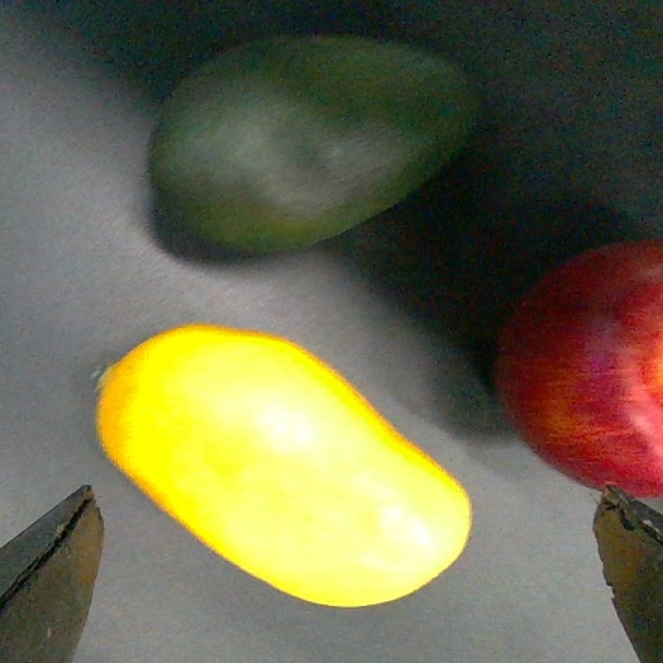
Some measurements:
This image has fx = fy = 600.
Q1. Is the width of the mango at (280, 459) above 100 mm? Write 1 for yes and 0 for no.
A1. 0

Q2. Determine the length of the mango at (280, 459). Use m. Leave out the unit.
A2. 0.110

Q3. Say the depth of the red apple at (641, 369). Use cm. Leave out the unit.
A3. 15.7

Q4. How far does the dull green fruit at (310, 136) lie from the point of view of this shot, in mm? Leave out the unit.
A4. 149

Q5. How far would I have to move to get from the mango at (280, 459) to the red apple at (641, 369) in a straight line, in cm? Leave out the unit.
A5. 9.8

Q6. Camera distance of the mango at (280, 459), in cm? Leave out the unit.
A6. 16.0

